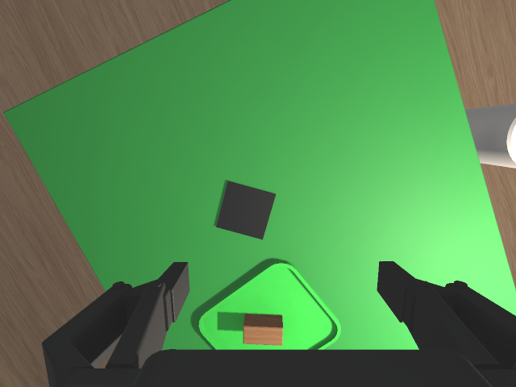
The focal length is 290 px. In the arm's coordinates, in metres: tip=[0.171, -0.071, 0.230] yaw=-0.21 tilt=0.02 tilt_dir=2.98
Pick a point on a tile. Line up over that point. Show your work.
Tile: at (245, 210)
Where the gripper would land: (273, 182)
Error right in the picture ~ -0.041 m
Error up in the picture ~ -0.039 m
Picture right, in the arm's axes = (cos(yaw), sin(yaw)) = (cos(-0.21), sin(-0.21)) = (0.978, -0.208)
Picture up, in the arm's axes = (-sin(yaw), cos(yaw)) = (0.208, 0.978)
Move = error right * picture right + error up * picture up = -0.041 * (0.978, -0.208) + (-0.039) * (0.208, 0.978) = (-0.048, -0.030) m
Goal = tip + move = (0.171, -0.071) + (-0.048, -0.030) = (0.123, -0.101) m
Distance to move = sqrt((-0.048)**2 + (-0.030)**2) = 0.057 m
Lined up before moving (within 0.02 m)? 0.057 >= 0.02, so no
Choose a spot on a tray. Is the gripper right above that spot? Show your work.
Tray: at (275, 299)
Where the gripper would land: (273, 182)
Error right in the picture ~ 0.003 m
Error up in the picture ~ -0.182 m
Picture right, in the arm's axes = (cos(yaw), sin(yaw)) = (cos(-0.21), sin(-0.21)) = (0.978, -0.208)
Picture up, in the arm's axes = (-sin(yaw), cos(yaw)) = (0.208, 0.978)
Move = error right * picture right + error up * picture up = 0.003 * (0.978, -0.208) + (-0.182) * (0.208, 0.978) = (-0.035, -0.179) m
Goal = tip + move = (0.171, -0.071) + (-0.035, -0.179) = (0.136, -0.250) m
Distance to move = sqrt((-0.035)**2 + (-0.179)**2) = 0.182 m
Lined up (within 0.02 m)? 0.182 >= 0.02, so no
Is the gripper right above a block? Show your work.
Block: at (263, 329)
Where the gripper would land: (273, 182)
Error right in the picture ~ -0.016 m
Error up in the picture ~ -0.210 m
Picture right, in the arm's axes = (cos(yaw), sin(yaw)) = (cos(-0.21), sin(-0.21)) = (0.978, -0.208)
Picture up, in the arm's axes = (-sin(yaw), cos(yaw)) = (0.208, 0.978)
Move = error right * picture right + error up * picture up = -0.016 * (0.978, -0.208) + (-0.210) * (0.208, 0.978) = (-0.059, -0.202) m
Goal = tip + move = (0.171, -0.071) + (-0.059, -0.202) = (0.112, -0.273) m
Distance to move = sqrt((-0.059)**2 + (-0.202)**2) = 0.210 m
Lined up (within 0.02 m)? 0.210 >= 0.02, so no
